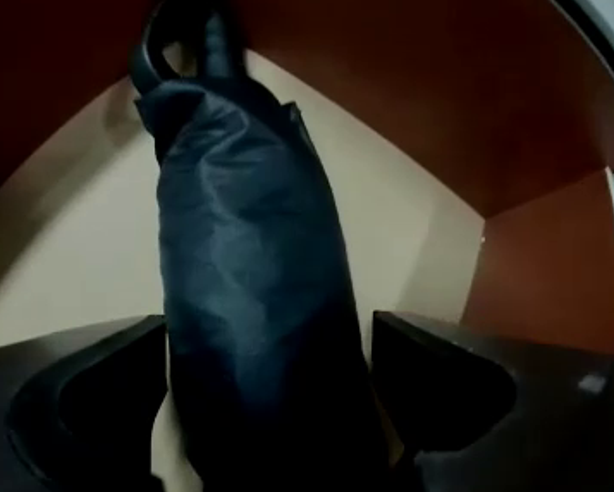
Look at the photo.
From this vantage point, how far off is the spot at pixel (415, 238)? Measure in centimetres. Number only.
16.6
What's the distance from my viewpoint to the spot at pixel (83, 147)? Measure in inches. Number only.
4.4
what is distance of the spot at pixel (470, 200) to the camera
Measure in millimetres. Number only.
181
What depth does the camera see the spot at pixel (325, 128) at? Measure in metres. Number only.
0.159
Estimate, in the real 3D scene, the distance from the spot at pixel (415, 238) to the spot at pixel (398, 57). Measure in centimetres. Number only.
11.0
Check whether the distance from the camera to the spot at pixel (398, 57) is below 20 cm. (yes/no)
Yes.
